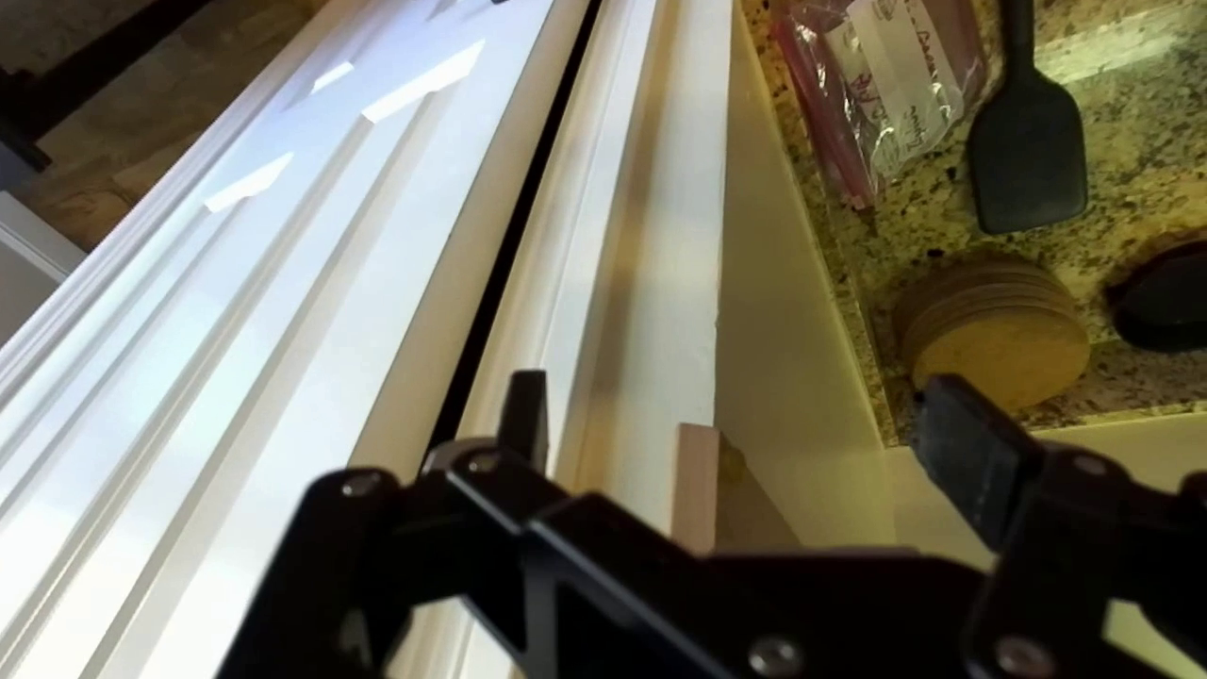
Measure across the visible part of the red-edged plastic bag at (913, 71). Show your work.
True size: about 16.5 cm
Edge pixels: (803, 111), (981, 48)
Size in the image = sqrt((981 - 803)^2 + (111 - 48)^2) = 189 px
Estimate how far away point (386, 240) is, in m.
0.40
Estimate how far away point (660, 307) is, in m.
0.31
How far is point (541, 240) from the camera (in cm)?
38.0
